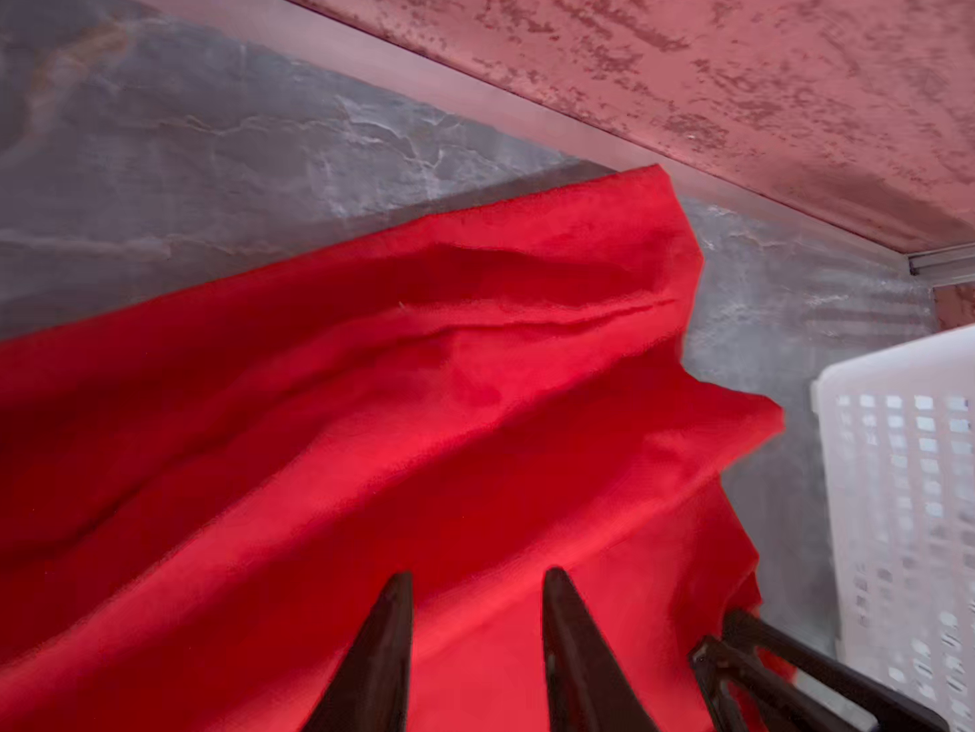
(1) If I push the white perforated basket located at 969,423 from its left side, will it move away from the centre or toward the centre of the photo?
Solution: away from the centre
(2) Does moving the red cloth located at 142,496 to the image centre require increasing its x-coordinate?
Solution: yes
